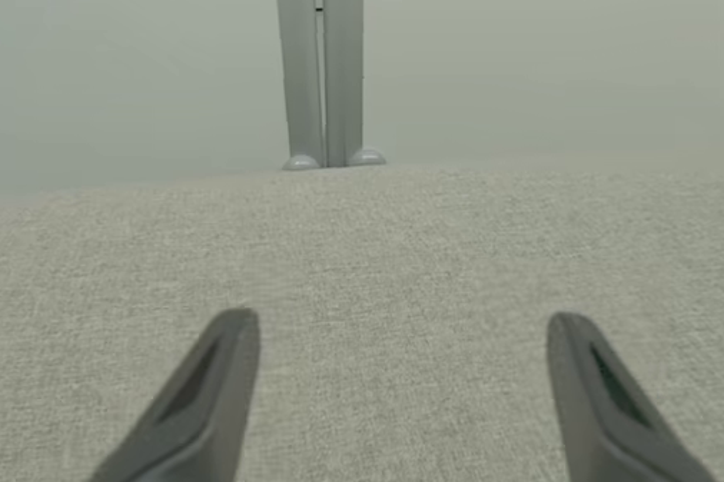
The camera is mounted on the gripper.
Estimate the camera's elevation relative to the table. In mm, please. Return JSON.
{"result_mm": 150}
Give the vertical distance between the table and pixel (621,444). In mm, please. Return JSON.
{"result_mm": 87}
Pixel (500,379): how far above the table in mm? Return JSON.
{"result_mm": 0}
